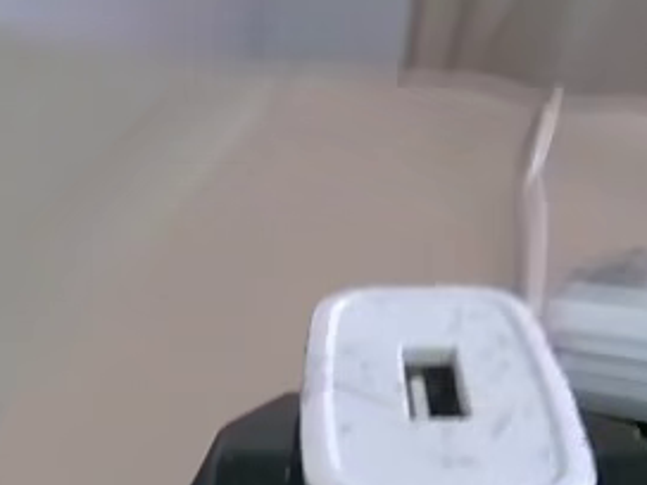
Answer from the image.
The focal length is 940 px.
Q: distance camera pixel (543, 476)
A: about 2.6 in
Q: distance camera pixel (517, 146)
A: about 25.4 in
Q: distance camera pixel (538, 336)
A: about 3.3 in
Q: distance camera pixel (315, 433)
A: about 2.8 in
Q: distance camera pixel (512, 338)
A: about 3.3 in
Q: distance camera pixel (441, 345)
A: about 3.3 in
